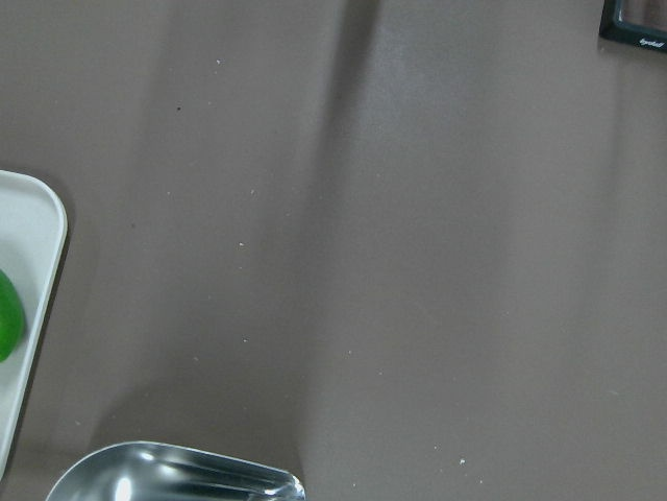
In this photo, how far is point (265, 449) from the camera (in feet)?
1.029

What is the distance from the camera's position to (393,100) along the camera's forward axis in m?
0.338

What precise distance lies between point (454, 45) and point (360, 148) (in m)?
0.102

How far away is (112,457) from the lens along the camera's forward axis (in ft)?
0.916

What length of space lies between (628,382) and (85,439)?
1.180 ft

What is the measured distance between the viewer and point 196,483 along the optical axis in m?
0.296

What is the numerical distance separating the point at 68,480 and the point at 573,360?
12.51 inches

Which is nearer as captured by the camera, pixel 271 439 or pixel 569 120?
pixel 271 439

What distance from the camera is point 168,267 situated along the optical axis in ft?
1.068

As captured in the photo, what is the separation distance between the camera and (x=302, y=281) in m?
0.325

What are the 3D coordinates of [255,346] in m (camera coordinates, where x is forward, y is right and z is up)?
(0.321, -0.053, -0.064)

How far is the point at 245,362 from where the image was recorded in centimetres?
31.9

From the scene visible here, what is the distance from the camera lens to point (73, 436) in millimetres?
314

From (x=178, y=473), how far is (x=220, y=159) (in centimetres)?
20.4

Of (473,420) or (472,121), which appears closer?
(473,420)

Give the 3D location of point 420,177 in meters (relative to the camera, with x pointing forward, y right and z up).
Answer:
(0.333, 0.059, 0.049)

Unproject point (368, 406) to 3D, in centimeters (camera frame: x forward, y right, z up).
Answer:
(31.7, 2.2, -10.3)

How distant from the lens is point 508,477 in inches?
12.31

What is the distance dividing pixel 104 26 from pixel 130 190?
0.122m
